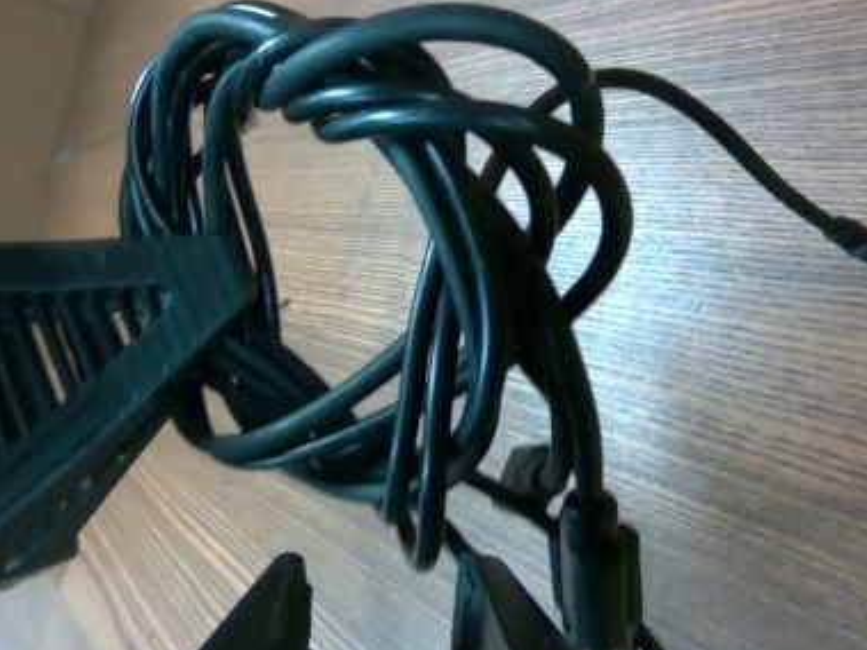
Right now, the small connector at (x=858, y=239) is 16.5 cm from the gripper tips.
